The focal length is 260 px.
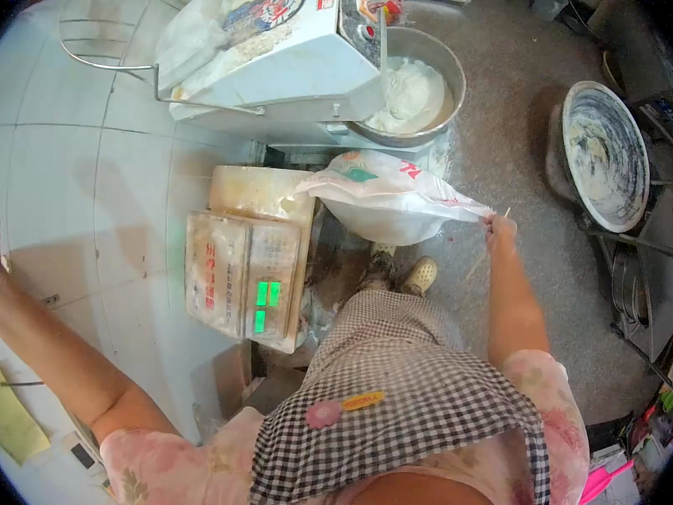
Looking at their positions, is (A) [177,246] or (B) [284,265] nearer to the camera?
(B) [284,265]

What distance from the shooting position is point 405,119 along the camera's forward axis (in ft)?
2.394

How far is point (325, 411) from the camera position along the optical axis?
21.3 cm

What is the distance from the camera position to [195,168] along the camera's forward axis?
715 mm

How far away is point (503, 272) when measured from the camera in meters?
0.364

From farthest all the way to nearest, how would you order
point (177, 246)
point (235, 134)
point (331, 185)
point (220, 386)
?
point (220, 386), point (235, 134), point (177, 246), point (331, 185)

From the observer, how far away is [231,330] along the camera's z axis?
25.13 inches

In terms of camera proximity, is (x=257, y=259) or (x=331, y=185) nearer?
(x=331, y=185)

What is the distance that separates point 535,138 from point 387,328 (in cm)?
112.9

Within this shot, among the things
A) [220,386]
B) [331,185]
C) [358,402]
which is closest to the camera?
[358,402]

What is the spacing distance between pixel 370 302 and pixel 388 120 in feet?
1.903

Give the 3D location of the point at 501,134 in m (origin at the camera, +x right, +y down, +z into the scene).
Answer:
(0.769, -0.547, 0.933)

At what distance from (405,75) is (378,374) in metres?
0.870

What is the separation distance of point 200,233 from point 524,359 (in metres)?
0.722

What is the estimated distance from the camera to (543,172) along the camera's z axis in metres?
0.895

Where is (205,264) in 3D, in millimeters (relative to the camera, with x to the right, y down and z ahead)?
(-347, 32, 627)

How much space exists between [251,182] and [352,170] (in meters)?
0.291

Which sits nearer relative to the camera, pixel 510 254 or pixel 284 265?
pixel 510 254

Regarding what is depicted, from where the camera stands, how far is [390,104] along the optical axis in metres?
0.726

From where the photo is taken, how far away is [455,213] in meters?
0.535

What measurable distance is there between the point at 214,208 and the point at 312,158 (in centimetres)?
58.3

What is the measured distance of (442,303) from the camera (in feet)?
3.820

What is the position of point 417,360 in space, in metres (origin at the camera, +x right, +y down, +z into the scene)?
(0.092, 0.123, 0.266)
